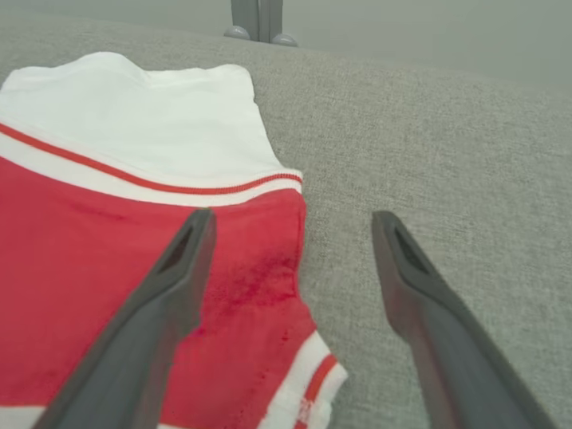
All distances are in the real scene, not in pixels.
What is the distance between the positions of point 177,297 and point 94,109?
147mm

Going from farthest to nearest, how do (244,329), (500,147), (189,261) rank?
(500,147), (244,329), (189,261)

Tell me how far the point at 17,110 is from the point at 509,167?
23.8 centimetres

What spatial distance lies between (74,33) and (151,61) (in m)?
0.084

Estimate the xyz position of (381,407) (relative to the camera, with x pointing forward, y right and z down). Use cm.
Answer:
(12.0, 2.8, 5.6)

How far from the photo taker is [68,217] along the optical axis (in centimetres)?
15.0

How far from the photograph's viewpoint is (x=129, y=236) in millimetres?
147

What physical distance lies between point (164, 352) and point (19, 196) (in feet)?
0.390

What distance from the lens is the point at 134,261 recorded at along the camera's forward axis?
0.461 ft

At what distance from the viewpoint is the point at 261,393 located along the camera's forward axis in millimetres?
114

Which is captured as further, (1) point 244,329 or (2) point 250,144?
(2) point 250,144

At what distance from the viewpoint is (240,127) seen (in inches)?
7.70

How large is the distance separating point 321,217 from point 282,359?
0.064 meters

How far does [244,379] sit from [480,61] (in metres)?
0.544

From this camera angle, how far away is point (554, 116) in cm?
23.3

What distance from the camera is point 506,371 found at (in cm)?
6.6

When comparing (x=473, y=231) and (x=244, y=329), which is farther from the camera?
(x=473, y=231)

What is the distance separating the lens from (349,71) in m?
0.267

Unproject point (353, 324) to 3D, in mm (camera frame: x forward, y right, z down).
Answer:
(136, 22, 37)

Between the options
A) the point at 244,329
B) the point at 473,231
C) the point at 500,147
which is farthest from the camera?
the point at 500,147

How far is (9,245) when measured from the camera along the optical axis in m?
0.139

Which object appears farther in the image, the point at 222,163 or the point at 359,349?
the point at 222,163

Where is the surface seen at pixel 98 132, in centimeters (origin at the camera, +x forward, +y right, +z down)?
(17.9, -8.8, -3.8)
